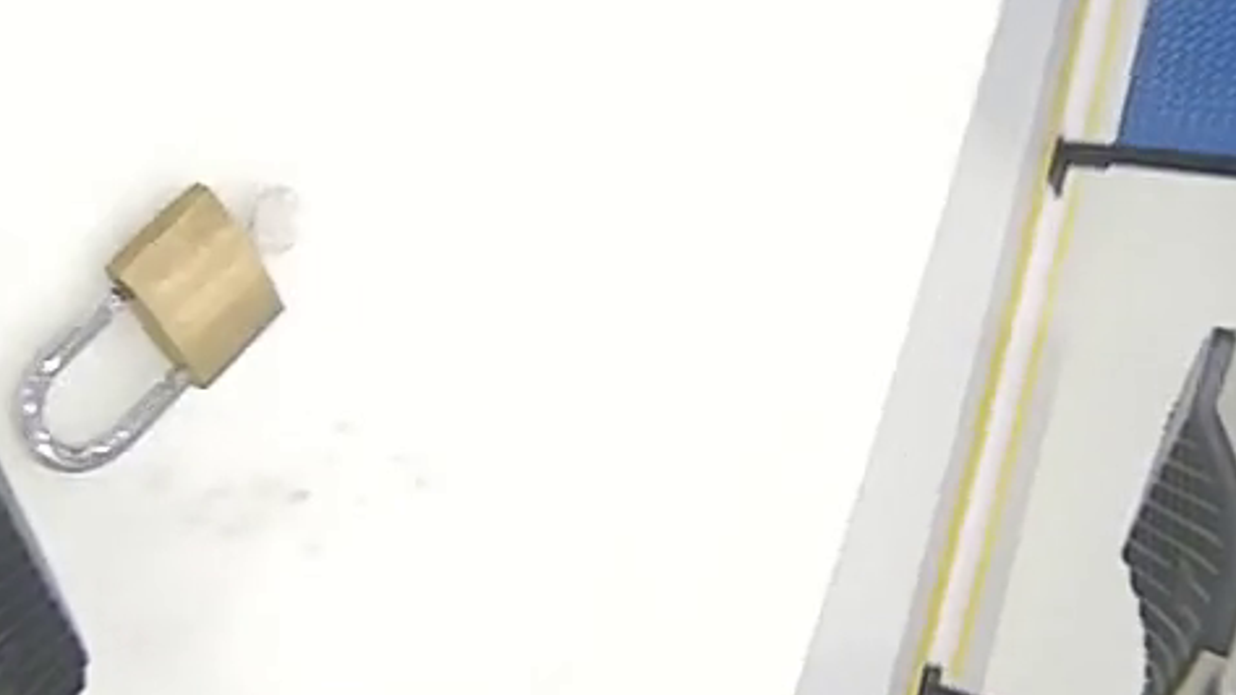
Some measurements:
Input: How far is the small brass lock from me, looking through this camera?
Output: 32.5cm
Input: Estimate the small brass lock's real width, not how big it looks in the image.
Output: 4.0cm
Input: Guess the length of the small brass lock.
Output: 9.8cm
